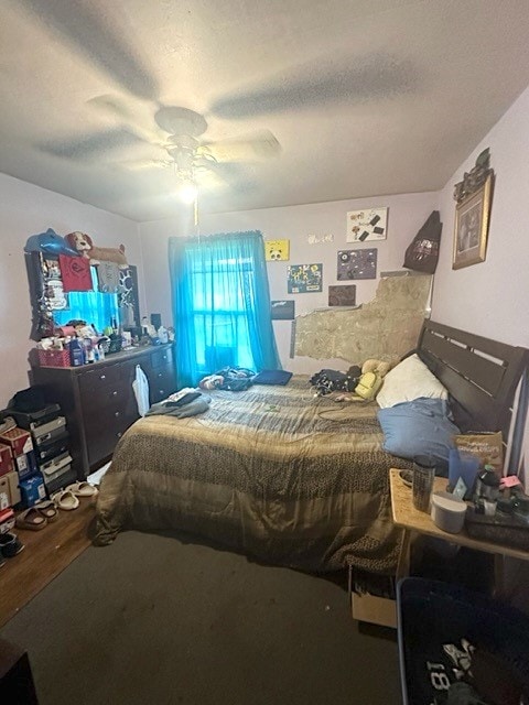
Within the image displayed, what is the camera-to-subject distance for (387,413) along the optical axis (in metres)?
1.93

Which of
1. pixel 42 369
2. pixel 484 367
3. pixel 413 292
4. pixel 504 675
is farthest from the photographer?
pixel 413 292

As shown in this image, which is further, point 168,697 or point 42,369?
point 42,369

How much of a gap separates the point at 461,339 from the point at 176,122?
2072 millimetres

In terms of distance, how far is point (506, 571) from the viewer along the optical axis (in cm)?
135

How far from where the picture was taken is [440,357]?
7.50ft

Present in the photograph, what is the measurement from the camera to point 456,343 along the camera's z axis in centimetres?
214

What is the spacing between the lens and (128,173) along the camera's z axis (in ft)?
7.59

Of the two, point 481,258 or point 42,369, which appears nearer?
point 481,258

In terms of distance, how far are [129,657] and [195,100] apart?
2470 millimetres

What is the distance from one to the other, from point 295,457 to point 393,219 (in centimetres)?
253

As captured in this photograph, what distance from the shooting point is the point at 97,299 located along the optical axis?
10.4 ft

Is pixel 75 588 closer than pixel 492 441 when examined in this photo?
No

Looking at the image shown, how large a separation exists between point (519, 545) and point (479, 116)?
6.54 feet

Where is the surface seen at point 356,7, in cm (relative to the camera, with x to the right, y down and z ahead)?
(29, -111, 99)

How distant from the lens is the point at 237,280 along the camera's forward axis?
136 inches

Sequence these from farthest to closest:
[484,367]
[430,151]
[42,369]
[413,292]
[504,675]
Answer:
[413,292], [42,369], [430,151], [484,367], [504,675]

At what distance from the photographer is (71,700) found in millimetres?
1151

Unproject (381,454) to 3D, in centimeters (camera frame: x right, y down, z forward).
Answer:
(61, 53, 161)

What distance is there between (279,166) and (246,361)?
204cm

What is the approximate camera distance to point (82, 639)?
136 cm

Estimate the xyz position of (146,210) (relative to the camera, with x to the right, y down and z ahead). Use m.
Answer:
(-1.26, -1.51, 3.30)

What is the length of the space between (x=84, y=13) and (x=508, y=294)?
2.02 metres
